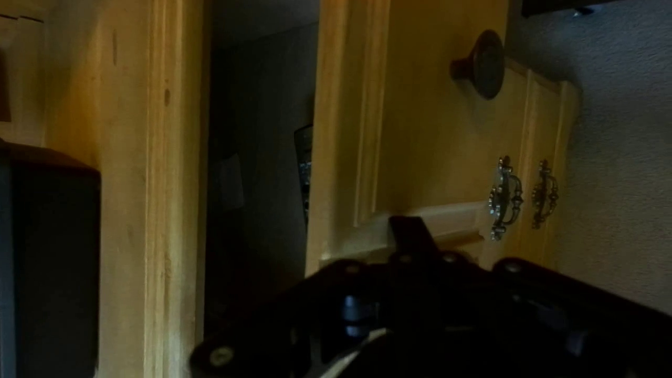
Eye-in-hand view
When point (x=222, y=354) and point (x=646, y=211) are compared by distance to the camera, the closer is point (x=222, y=354).
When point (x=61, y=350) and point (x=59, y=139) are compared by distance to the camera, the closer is point (x=61, y=350).
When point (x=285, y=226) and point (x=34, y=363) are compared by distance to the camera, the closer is point (x=34, y=363).
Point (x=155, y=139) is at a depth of 19.1 cm.
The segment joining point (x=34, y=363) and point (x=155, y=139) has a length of 16.8 cm.
